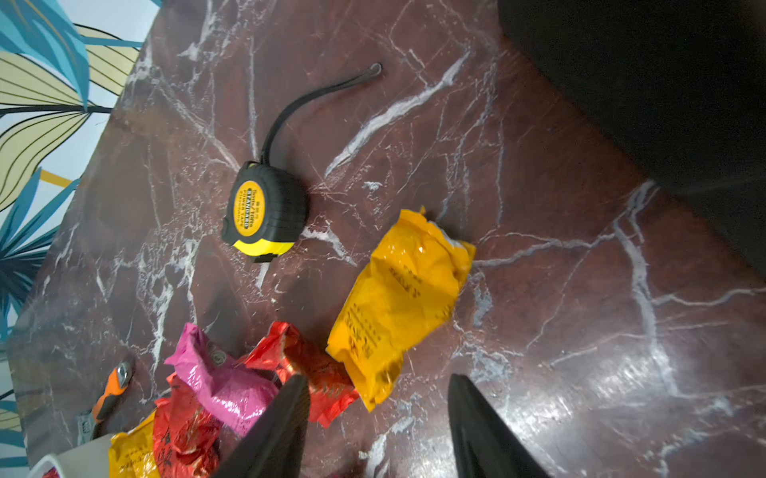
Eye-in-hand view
<question>Suppose the picture is shown in a mirror. Does the pink sachet at (235, 394) then appear on the left?
1) no 2) yes</question>
<answer>1</answer>
<question>With a gradient filter shading the lower part of the frame, which of the tape measure at (264, 220) or the pink sachet at (235, 394) receives heavier shading?
1) the tape measure 2) the pink sachet</question>
<answer>2</answer>
<question>When a scanner sweeps this picture from top to bottom, does it reach the pink sachet at (235, 394) later than the tape measure at (264, 220)?
1) no 2) yes</question>
<answer>2</answer>
